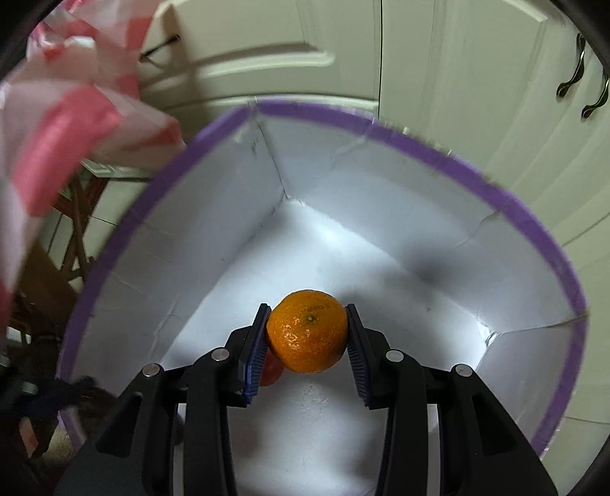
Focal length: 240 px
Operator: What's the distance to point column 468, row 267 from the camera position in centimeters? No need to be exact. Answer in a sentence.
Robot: The distance from the camera to point column 468, row 267 comes out to 13 centimeters.
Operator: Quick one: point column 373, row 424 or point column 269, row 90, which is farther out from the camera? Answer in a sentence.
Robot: Between point column 269, row 90 and point column 373, row 424, the one lying at greater depth is point column 269, row 90.
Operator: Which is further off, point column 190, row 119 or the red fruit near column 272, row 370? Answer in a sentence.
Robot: Comparing point column 190, row 119 with the red fruit near column 272, row 370, the object at greater depth is point column 190, row 119.
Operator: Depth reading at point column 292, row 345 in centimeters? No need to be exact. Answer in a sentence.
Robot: In this image, the depth of point column 292, row 345 is roughly 9 centimeters.
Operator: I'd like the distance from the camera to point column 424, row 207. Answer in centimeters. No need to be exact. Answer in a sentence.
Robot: The estimated depth of point column 424, row 207 from the camera is 12 centimeters.
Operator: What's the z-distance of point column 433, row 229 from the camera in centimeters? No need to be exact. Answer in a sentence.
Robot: The range from the camera to point column 433, row 229 is 13 centimeters.
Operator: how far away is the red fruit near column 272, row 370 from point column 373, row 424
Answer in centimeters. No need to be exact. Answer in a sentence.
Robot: Going straight from point column 373, row 424 to the red fruit near column 272, row 370 covers 9 centimeters.
